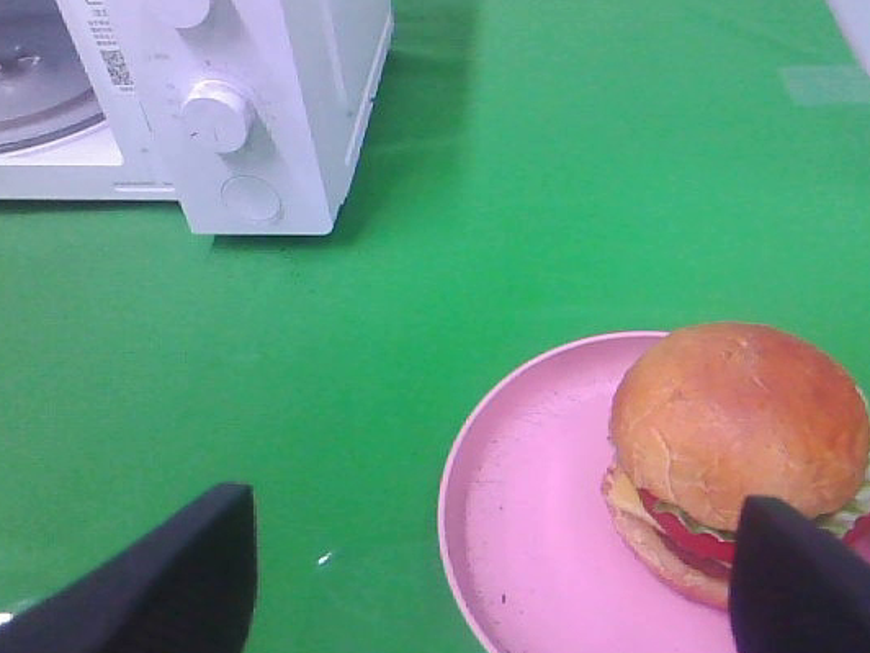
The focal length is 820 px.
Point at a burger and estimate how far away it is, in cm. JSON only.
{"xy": [739, 454], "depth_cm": 31.1}
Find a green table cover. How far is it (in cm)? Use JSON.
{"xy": [470, 216], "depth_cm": 54.7}
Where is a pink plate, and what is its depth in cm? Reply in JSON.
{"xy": [527, 568], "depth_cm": 37.2}
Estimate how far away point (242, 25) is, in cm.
41.8
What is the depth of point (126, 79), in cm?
44.1
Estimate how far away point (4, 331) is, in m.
0.497
